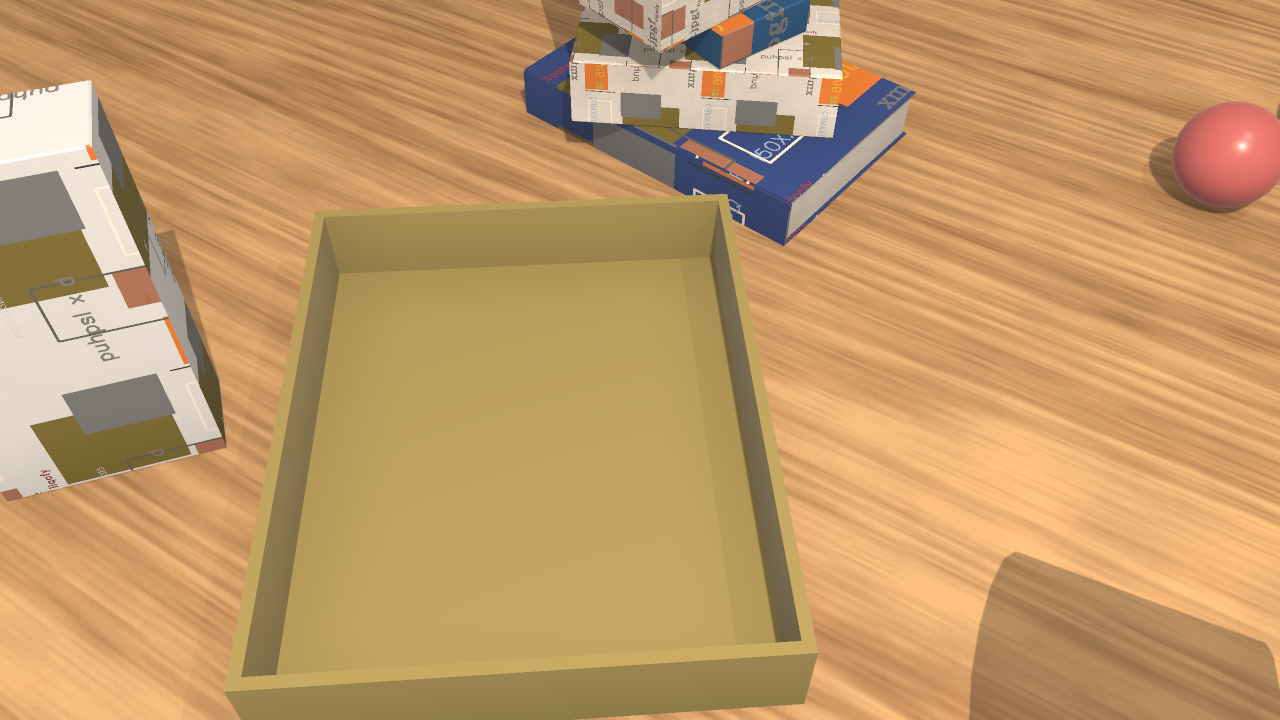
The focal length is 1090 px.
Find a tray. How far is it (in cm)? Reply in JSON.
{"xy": [522, 475], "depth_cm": 47.7}
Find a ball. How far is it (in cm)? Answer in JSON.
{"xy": [1228, 154], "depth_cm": 56.8}
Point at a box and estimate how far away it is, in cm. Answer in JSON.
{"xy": [88, 309], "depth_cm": 41.2}
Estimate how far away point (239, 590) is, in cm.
44.2
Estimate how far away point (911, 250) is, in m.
0.582
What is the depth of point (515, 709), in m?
0.397
